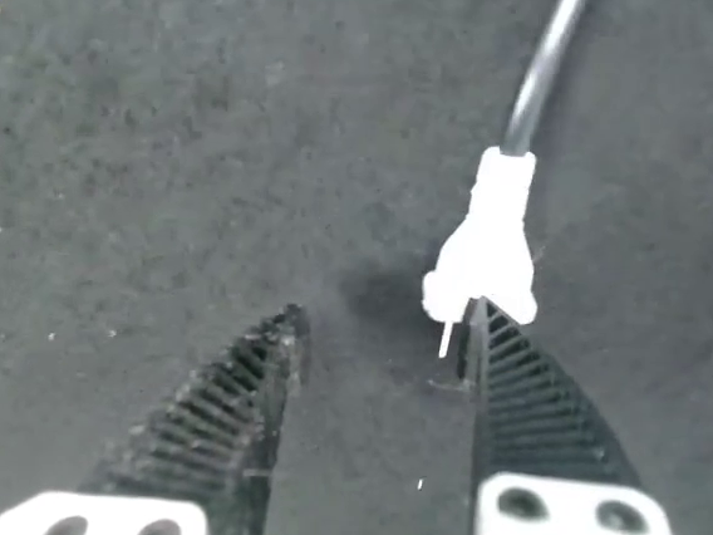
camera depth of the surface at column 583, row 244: 13 cm
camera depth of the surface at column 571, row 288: 13 cm
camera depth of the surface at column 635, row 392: 15 cm
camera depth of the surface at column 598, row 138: 12 cm
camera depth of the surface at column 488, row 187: 12 cm
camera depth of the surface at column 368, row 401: 15 cm
